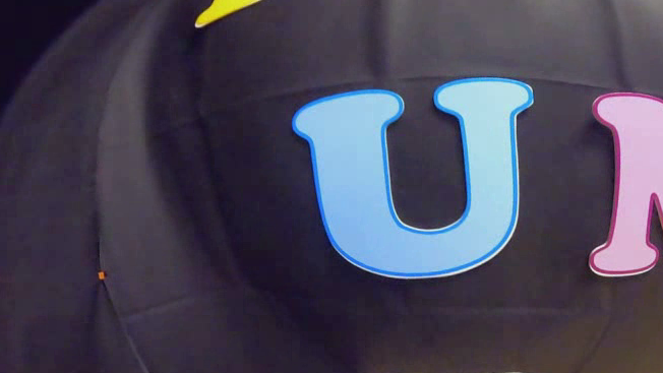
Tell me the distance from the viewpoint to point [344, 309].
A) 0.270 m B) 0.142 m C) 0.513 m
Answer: C) 0.513 m
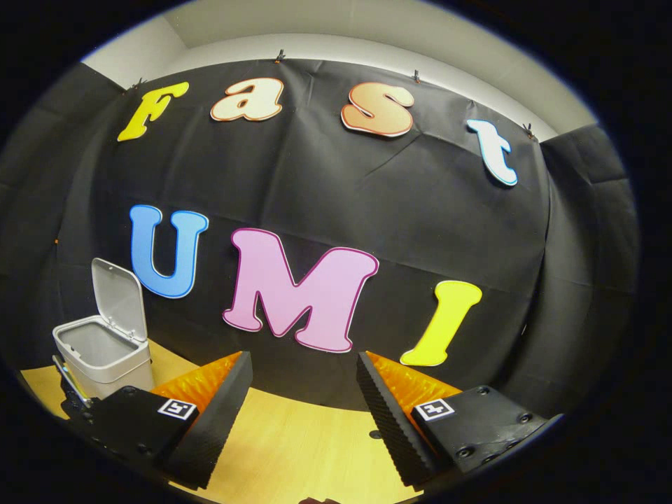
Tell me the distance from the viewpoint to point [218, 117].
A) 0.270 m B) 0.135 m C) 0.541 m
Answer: C) 0.541 m
